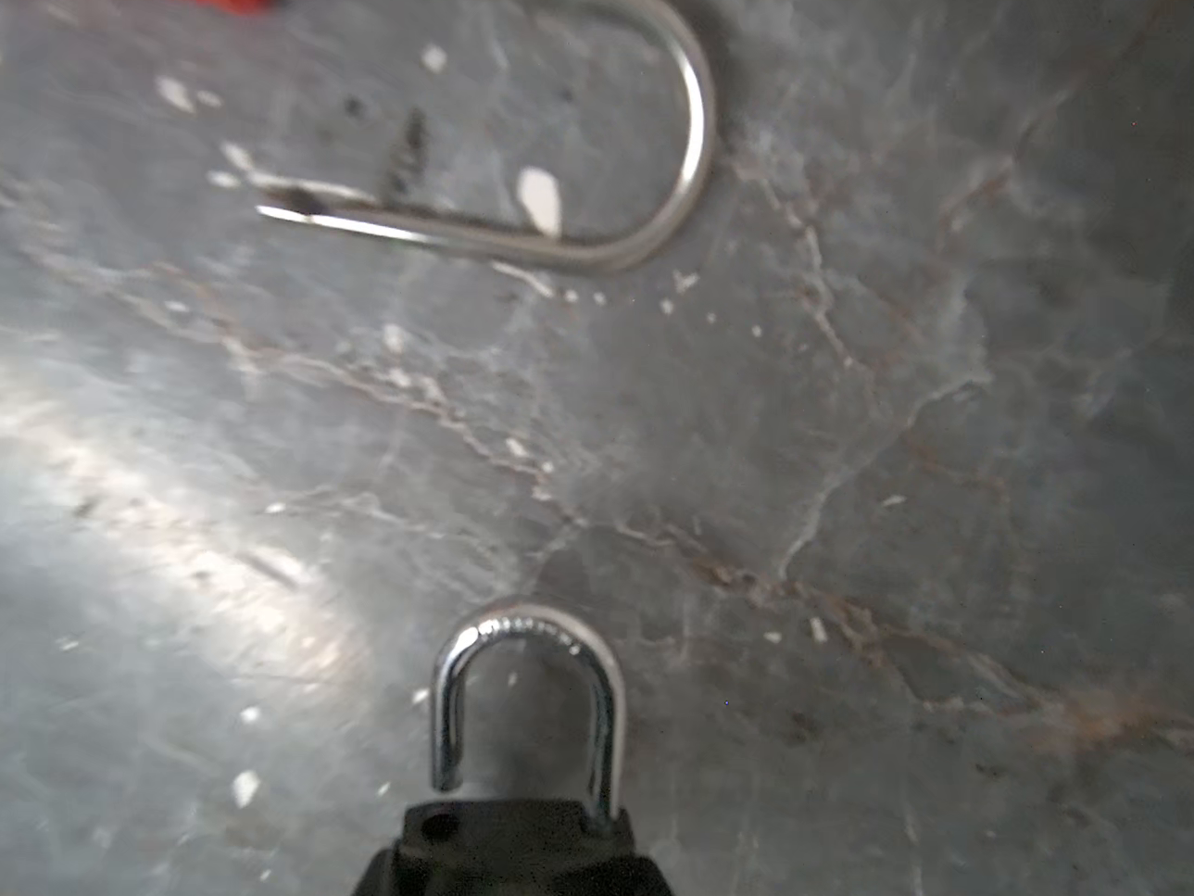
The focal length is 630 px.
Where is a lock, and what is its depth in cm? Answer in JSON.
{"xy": [518, 872], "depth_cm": 8.1}
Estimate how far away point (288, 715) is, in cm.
11.1
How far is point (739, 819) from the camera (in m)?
0.114
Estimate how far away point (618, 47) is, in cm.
8.1
